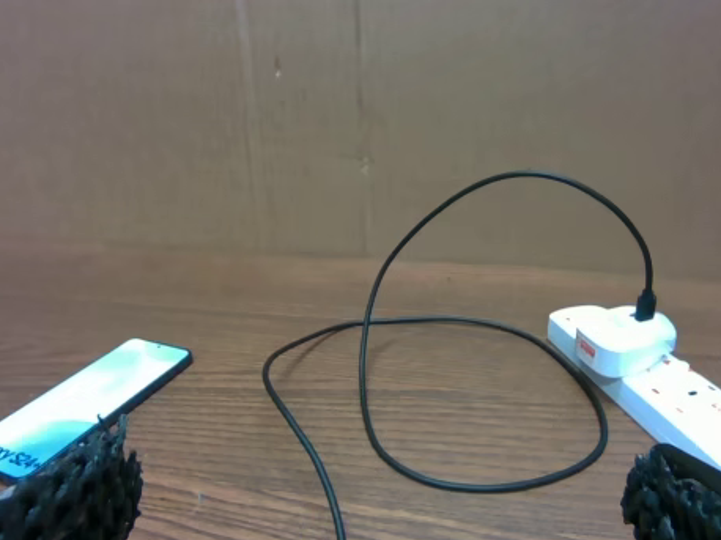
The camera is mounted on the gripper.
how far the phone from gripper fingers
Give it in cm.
38.4 centimetres
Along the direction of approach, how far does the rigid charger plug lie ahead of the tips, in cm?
24.2 centimetres
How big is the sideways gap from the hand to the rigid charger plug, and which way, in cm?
right by 15.8 centimetres
